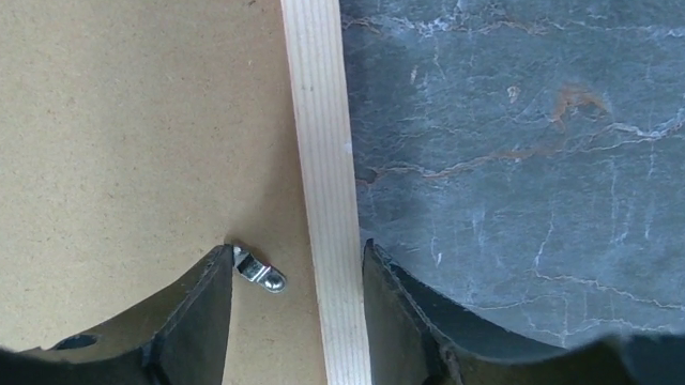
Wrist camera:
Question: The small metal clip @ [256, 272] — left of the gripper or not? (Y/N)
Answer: Y

